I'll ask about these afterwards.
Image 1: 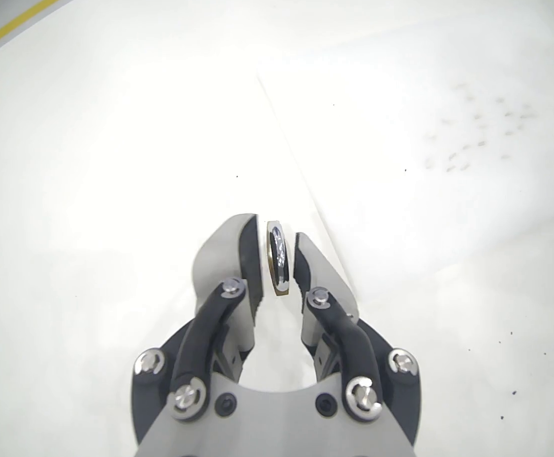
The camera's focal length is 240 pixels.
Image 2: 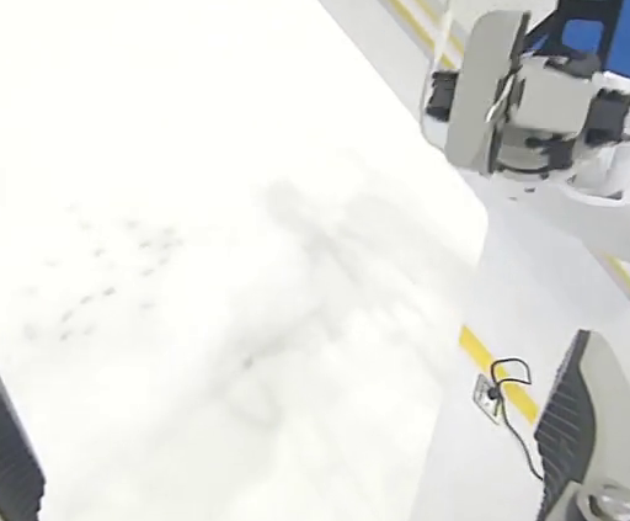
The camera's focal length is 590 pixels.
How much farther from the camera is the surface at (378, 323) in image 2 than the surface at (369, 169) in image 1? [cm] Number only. 29.6
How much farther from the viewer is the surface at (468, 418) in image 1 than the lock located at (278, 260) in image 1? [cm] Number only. 3.8
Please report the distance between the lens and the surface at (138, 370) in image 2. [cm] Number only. 30.5
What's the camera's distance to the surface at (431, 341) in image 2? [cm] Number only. 52.2
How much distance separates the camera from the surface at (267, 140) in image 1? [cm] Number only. 18.5
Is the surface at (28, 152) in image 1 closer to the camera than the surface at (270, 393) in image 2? yes
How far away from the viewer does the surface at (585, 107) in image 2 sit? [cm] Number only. 24.4
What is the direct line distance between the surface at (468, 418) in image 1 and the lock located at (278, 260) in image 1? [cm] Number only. 18.7
